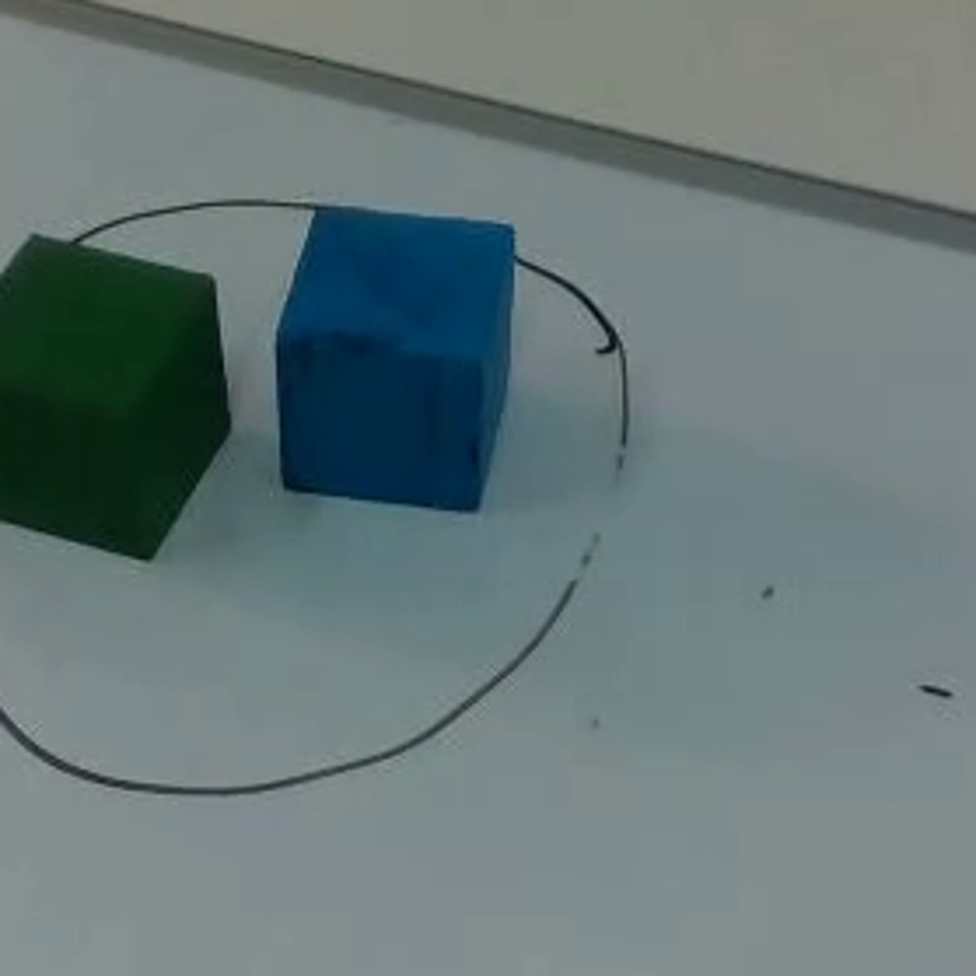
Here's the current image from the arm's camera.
[INFO] the blue cube near (393, 355) breadth: 5.2cm
[INFO] measured distance the green cube near (89, 393) to the blue cube near (393, 355): 6.8cm
[INFO] the blue cube near (393, 355) distance from viewpoint: 47.3cm
